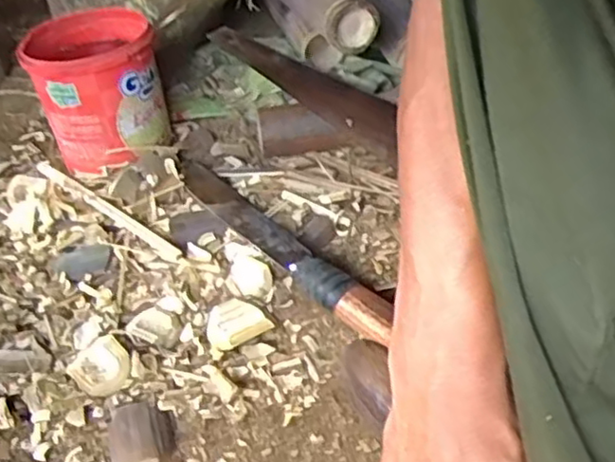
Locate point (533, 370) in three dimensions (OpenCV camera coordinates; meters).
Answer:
(0.086, 0.053, 0.264)

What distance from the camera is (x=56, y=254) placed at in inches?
27.26

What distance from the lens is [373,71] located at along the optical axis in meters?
0.91

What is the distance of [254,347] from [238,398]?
56 millimetres

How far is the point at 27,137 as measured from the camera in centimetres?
86.7

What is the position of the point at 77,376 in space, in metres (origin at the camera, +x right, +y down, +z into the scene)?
(-0.191, 0.120, 0.569)

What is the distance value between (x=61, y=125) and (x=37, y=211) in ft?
0.31

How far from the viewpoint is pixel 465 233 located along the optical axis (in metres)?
0.31

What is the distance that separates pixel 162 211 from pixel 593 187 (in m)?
0.55

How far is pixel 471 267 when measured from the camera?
12.15 inches

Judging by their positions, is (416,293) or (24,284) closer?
(416,293)

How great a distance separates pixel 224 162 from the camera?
80.3cm

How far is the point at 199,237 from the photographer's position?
2.280ft

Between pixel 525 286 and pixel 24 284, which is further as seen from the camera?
pixel 24 284

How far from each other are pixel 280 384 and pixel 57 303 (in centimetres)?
22.7

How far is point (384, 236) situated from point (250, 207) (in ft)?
0.47

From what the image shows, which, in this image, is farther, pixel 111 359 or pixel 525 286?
pixel 111 359

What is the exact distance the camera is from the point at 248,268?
0.67 meters

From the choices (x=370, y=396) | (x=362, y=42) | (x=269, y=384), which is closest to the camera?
(x=370, y=396)

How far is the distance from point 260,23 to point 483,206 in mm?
845

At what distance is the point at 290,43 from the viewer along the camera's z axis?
948 millimetres

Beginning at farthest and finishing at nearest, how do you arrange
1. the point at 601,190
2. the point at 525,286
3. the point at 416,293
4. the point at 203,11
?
the point at 203,11 → the point at 416,293 → the point at 525,286 → the point at 601,190

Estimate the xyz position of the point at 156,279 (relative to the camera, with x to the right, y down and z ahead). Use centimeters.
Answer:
(-14.6, 4.7, 66.6)
